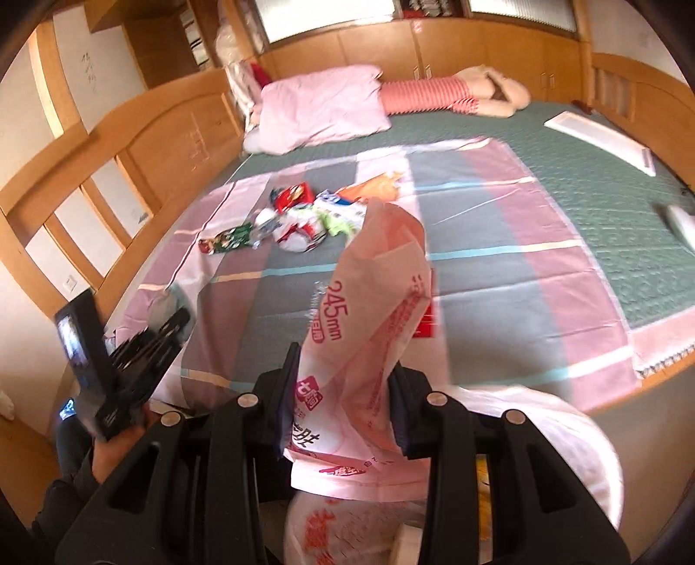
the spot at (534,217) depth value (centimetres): 38
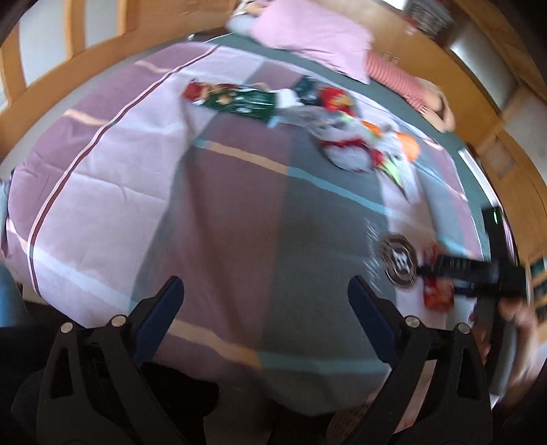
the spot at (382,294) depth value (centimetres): 20
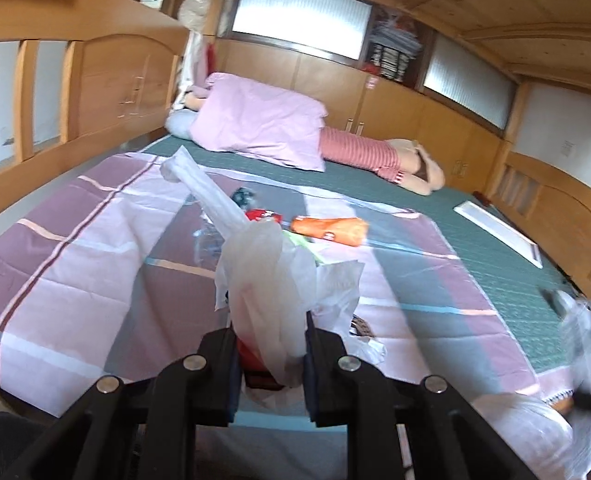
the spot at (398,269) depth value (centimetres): 55
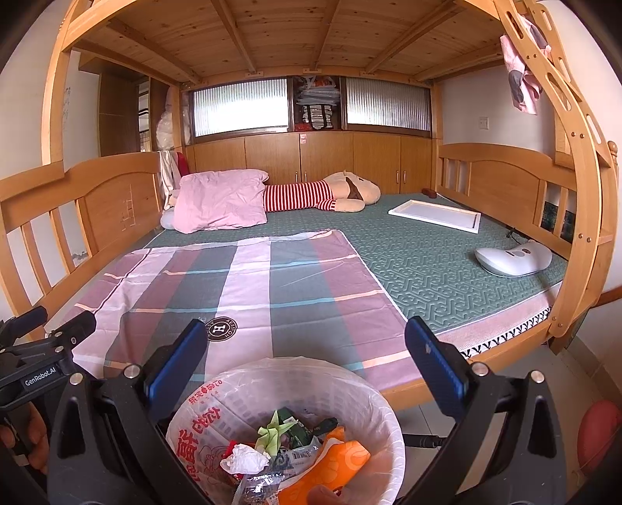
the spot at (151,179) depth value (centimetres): 108
